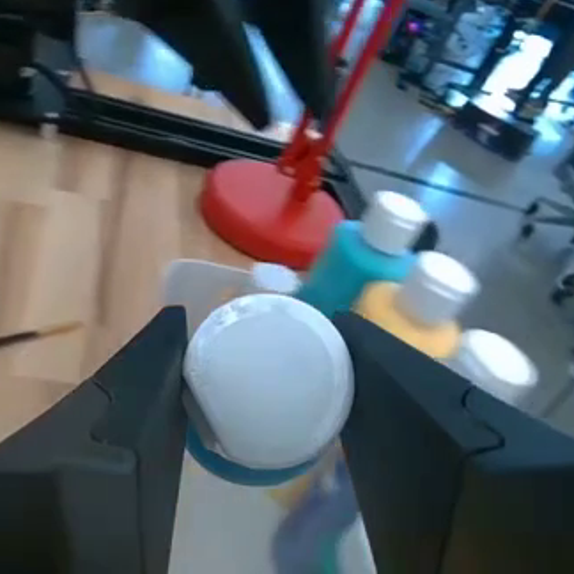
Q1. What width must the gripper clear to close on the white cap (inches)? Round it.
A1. Roughly 1 in

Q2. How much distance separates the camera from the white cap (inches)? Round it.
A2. Roughly 3 in

